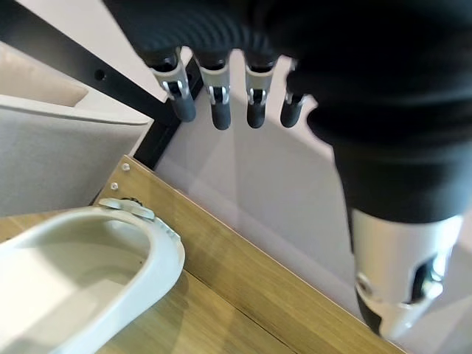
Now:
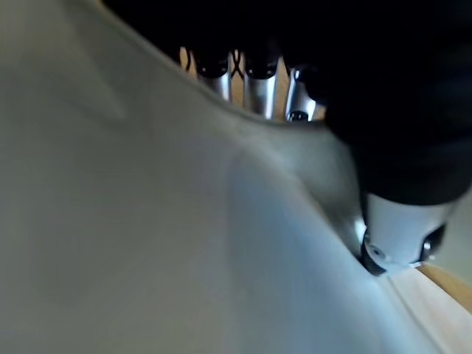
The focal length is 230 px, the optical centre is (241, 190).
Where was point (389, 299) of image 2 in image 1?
out of view
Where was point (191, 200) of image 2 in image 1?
out of view
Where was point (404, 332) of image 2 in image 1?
out of view
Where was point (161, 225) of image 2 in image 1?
out of view
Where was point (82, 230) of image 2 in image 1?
out of view
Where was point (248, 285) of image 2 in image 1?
out of view
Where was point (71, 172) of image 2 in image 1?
out of view
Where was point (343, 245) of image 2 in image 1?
out of view
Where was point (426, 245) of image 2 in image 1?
on the gripper
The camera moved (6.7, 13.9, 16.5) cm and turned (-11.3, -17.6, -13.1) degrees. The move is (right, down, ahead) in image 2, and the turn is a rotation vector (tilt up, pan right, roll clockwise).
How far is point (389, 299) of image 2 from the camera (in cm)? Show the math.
Match in image 1: out of view, so can't triangulate
Depth ≈ 12.4 cm
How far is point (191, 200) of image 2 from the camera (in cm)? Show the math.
Match in image 1: out of view, so can't triangulate
Depth ≈ 11.6 cm
